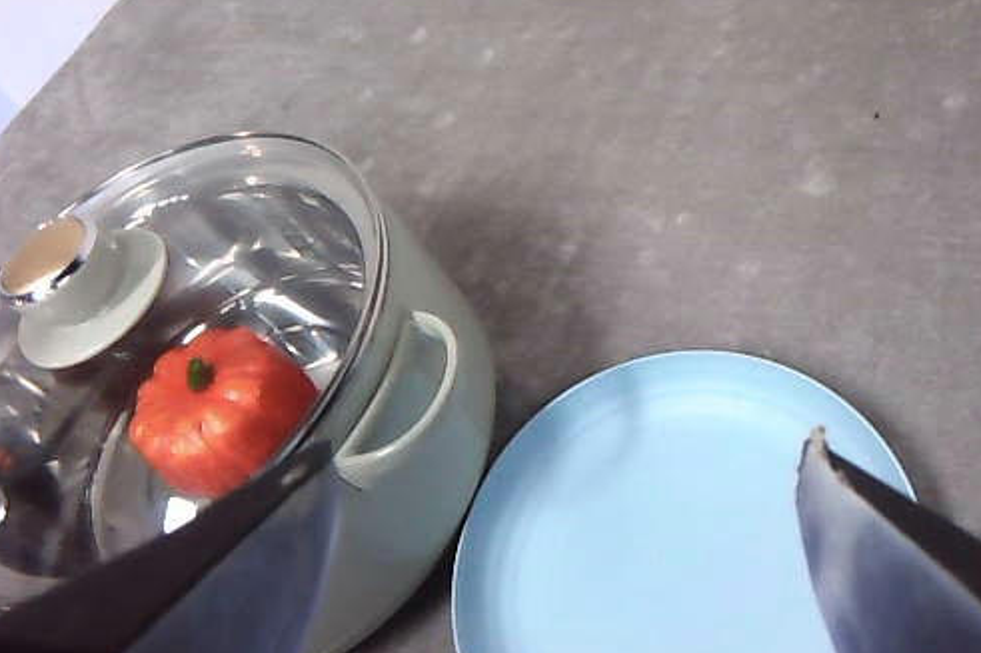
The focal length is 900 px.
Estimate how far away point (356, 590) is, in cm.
37.4
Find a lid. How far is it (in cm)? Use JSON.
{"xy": [254, 232], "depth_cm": 48.5}
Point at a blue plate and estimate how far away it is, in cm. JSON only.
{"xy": [630, 564], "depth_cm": 40.1}
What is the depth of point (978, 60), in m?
0.50
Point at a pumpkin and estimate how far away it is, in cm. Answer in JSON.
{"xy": [222, 398], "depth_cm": 40.1}
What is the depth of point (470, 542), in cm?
41.0
